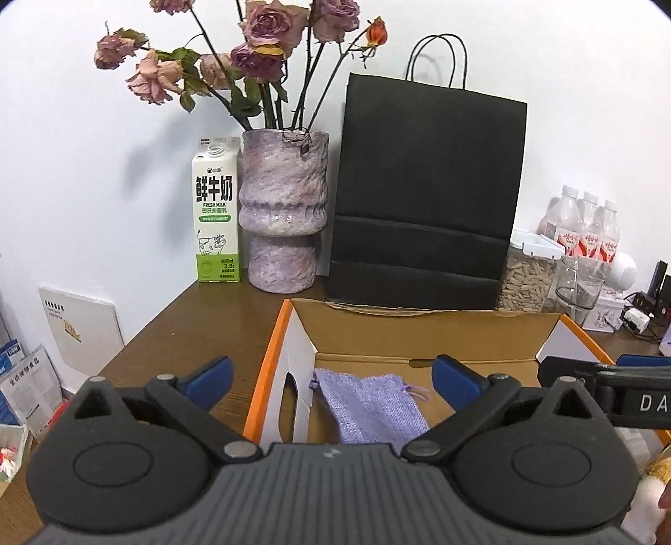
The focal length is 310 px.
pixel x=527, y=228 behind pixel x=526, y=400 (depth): 16.7 inches
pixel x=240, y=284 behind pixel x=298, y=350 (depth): 8.7 inches
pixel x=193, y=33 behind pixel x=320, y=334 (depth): 3.7 inches
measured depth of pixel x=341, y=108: 18.3 inches
